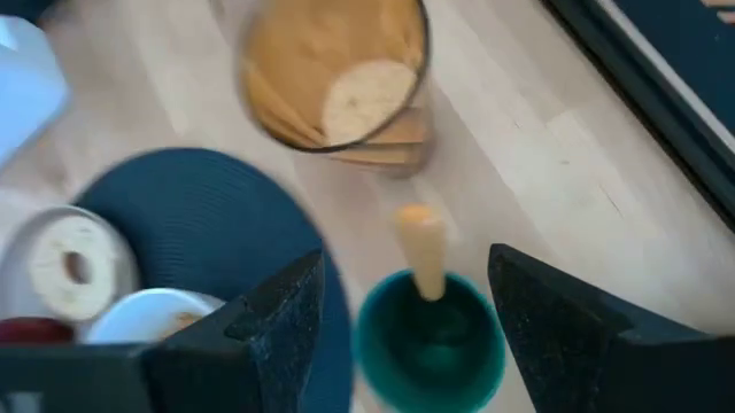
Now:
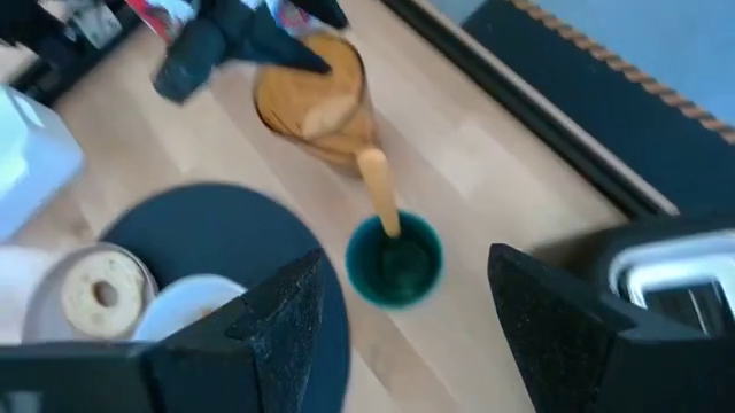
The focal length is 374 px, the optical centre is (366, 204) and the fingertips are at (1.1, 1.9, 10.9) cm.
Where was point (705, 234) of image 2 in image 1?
out of view
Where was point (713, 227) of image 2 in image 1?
out of view
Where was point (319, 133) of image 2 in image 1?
[342, 143]
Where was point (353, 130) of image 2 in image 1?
[388, 139]
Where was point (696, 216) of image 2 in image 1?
out of view
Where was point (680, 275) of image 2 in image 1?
out of view
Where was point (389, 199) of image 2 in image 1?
[436, 259]
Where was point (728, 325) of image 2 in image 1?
out of view
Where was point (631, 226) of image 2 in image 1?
out of view
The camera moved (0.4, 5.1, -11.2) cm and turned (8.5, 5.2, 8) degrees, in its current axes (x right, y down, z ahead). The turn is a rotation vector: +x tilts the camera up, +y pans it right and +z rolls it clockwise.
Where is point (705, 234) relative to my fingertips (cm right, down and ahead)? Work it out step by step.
In image 1: out of view, so can't triangulate
Depth by eye ≈ 18.8 cm
Right of the camera ≈ 17.3 cm
Down from the camera ≈ 1.5 cm
Offset = (right, down, depth) − fingertips = (17.3, 1.5, 18.8) − (1.1, 1.9, 10.9) = (16.2, -0.4, 7.9) cm
Between the fingers? no
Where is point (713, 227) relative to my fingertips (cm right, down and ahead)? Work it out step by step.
In image 1: out of view, so can't triangulate
Depth by eye ≈ 18.9 cm
Right of the camera ≈ 17.8 cm
Down from the camera ≈ 1.2 cm
Offset = (right, down, depth) − fingertips = (17.8, 1.2, 18.9) − (1.1, 1.9, 10.9) = (16.7, -0.7, 8.0) cm
Between the fingers? no
